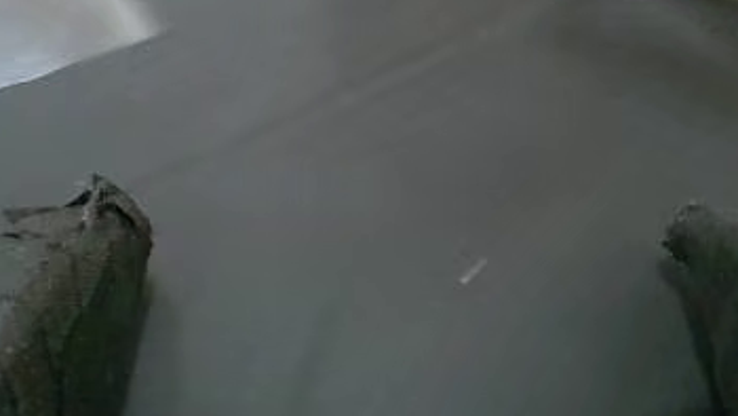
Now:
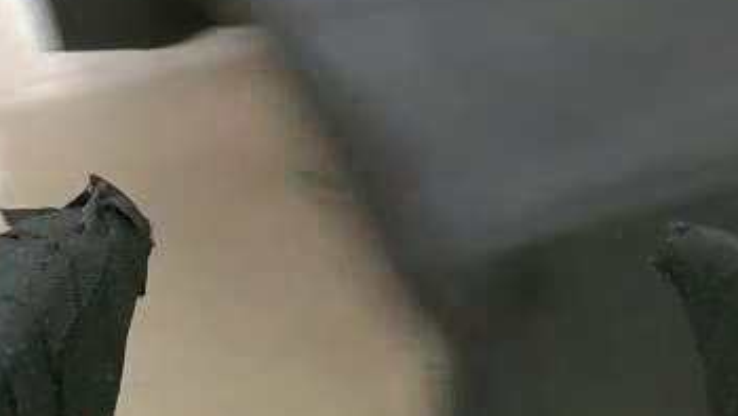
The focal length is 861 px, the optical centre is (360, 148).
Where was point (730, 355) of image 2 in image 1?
on the gripper
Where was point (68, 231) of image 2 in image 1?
on the gripper
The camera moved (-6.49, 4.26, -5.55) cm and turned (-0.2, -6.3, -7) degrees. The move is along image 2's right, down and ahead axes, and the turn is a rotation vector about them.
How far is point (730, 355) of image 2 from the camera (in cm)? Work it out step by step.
Match in image 1: it moves with the camera, so can't triangulate
Depth ≈ 9.0 cm
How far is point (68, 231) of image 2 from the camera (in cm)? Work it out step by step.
Match in image 1: it moves with the camera, so can't triangulate
Depth ≈ 8.7 cm
